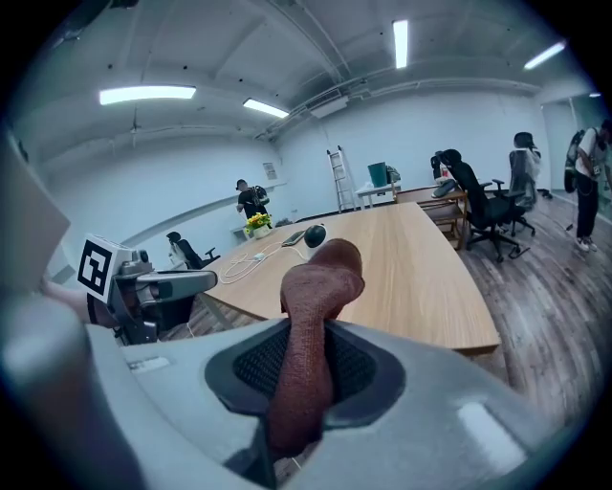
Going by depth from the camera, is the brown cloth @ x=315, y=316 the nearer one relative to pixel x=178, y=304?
yes
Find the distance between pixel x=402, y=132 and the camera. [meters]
2.587
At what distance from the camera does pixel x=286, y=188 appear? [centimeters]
458.8
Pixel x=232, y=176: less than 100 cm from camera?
no
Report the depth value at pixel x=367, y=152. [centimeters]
322.4
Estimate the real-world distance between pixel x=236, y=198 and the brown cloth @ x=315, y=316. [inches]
146.9
